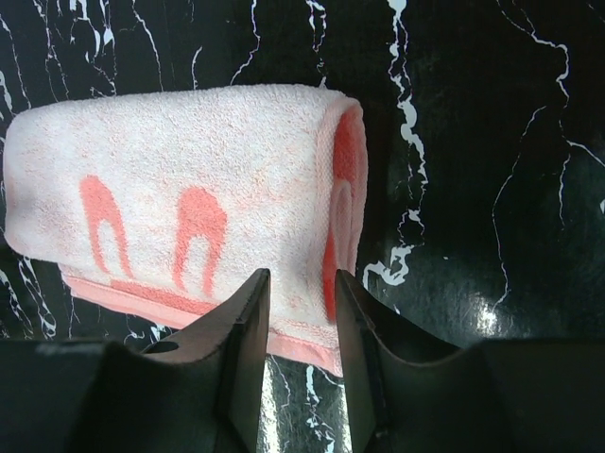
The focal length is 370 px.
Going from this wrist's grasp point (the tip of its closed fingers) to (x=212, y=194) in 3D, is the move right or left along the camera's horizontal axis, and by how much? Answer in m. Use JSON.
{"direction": "left", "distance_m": 0.045}

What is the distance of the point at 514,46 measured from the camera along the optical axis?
0.136m

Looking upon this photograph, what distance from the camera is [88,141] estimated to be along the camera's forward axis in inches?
8.57

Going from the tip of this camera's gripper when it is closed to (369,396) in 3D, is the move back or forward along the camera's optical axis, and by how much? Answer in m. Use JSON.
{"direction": "back", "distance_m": 0.078}

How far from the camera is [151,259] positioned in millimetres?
218

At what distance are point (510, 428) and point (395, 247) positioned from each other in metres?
0.150

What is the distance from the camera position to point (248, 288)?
12.0cm

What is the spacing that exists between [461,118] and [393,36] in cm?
4.4

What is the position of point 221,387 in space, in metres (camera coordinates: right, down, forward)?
(-0.015, 0.027, 0.064)

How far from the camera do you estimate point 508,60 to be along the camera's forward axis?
13.8 cm

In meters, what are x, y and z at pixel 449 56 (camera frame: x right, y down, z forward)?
(0.057, -0.069, 0.146)

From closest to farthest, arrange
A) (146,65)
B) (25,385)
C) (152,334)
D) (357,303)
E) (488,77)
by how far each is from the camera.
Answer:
(25,385) < (357,303) < (488,77) < (146,65) < (152,334)

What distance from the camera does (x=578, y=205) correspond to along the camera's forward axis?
140mm

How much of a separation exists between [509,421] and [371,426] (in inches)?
1.83

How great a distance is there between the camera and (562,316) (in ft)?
0.501

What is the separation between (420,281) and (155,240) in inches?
5.84

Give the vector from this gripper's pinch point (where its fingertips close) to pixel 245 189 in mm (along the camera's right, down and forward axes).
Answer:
(-27, -39, 24)

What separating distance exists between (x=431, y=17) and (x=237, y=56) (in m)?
0.094

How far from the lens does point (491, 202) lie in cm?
15.3

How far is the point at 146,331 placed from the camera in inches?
11.23

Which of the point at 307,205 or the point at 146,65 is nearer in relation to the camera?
the point at 307,205

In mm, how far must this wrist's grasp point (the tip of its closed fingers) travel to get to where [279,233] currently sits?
28

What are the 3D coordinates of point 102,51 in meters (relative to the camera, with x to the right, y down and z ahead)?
(-0.126, -0.111, 0.227)

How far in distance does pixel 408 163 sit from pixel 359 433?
115 mm

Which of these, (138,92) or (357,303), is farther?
(138,92)

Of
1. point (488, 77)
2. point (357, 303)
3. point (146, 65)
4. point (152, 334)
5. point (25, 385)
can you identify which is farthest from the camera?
point (152, 334)

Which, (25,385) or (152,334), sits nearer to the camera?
(25,385)
